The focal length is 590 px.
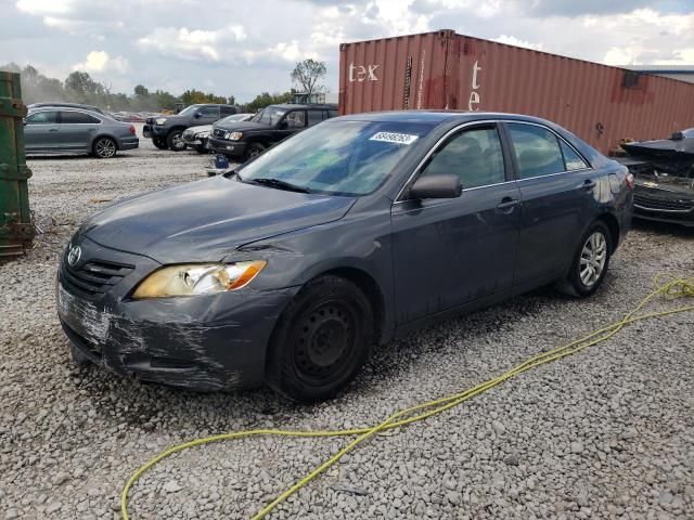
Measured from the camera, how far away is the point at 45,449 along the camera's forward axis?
273cm

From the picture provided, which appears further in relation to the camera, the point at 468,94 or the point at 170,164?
the point at 170,164

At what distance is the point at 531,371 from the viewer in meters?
3.66

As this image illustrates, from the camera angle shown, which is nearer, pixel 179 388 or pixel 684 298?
pixel 179 388

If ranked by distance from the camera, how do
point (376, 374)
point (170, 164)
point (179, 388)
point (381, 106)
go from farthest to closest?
point (170, 164) → point (381, 106) → point (376, 374) → point (179, 388)

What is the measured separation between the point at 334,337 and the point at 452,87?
6736mm

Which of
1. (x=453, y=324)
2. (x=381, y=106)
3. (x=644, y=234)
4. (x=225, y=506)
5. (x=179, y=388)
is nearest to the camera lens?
(x=225, y=506)

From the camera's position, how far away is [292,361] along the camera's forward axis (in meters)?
2.96

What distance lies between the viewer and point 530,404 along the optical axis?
3.25 meters

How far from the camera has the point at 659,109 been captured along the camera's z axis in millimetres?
14891

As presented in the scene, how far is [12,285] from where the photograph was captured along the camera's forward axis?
498cm

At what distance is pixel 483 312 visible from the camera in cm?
470

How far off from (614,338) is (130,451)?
3.29 m

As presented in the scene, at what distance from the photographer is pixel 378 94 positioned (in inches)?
400

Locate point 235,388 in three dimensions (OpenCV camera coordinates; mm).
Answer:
(-542, 627, 2865)

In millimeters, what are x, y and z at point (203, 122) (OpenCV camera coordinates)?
(-4772, -4556, 19516)

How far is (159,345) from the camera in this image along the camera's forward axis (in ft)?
8.98

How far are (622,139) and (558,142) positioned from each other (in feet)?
32.2

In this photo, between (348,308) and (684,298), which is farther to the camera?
(684,298)

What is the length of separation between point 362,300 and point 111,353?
129 centimetres

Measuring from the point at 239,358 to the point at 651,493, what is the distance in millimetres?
1925

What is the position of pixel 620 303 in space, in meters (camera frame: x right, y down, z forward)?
(2.33, 0.37, 5.00)

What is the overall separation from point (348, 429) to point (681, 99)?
55.4ft
